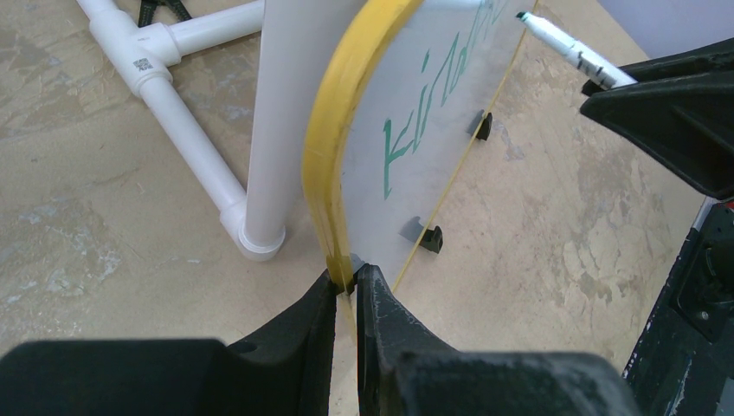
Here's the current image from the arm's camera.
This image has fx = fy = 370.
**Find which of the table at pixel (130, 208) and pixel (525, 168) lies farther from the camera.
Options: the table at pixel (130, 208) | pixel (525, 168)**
pixel (525, 168)

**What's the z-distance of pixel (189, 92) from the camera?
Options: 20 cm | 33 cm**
33 cm

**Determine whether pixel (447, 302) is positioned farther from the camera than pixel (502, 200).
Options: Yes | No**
No

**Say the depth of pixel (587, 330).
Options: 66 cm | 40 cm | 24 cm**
40 cm

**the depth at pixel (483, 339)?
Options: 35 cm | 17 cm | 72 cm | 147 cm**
35 cm

